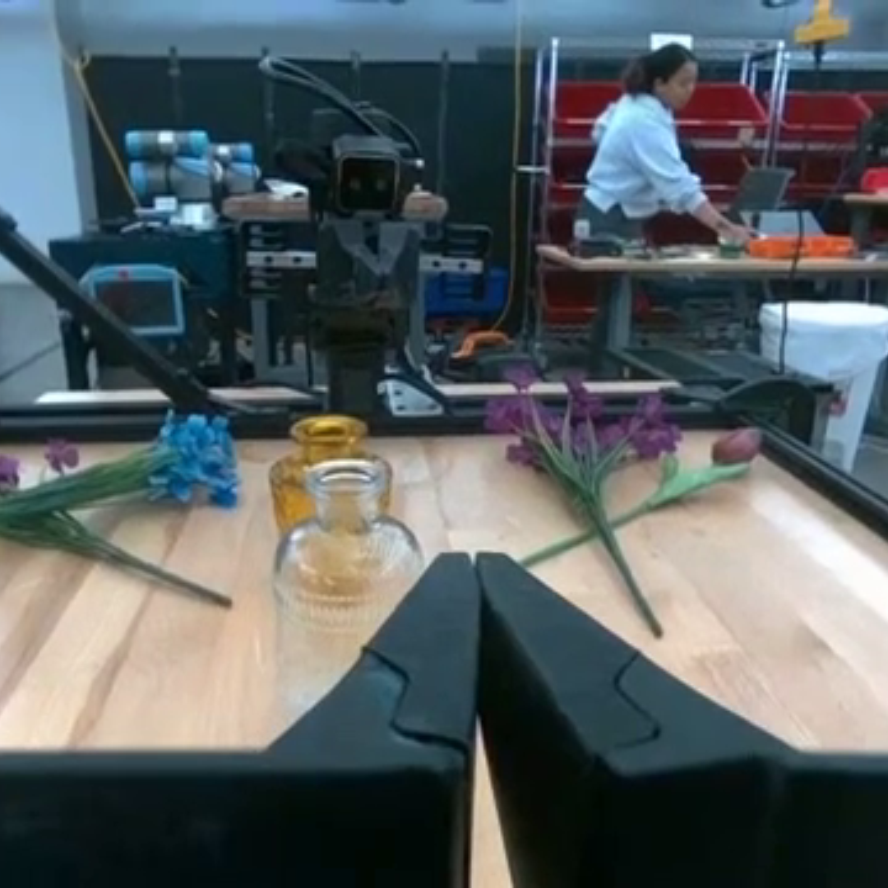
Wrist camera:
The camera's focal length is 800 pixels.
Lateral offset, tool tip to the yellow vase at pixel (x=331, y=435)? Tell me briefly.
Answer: I'd say 50 mm left.
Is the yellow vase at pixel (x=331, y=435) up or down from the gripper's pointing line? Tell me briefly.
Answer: Move down.
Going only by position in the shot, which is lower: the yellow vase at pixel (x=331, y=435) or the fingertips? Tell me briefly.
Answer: In the shot, the fingertips appear lower than the yellow vase at pixel (x=331, y=435).
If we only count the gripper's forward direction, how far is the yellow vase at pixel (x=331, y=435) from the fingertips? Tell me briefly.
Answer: 332 mm in the pointing direction.
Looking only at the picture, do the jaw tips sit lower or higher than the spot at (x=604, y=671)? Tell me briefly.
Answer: The jaw tips are higher in the picture.
